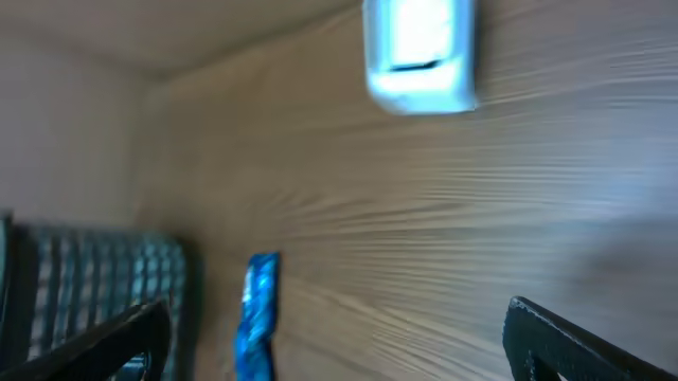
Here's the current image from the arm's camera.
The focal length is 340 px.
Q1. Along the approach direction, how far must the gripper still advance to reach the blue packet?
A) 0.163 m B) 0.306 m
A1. B) 0.306 m

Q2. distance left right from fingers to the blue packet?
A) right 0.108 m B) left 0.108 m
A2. B) left 0.108 m

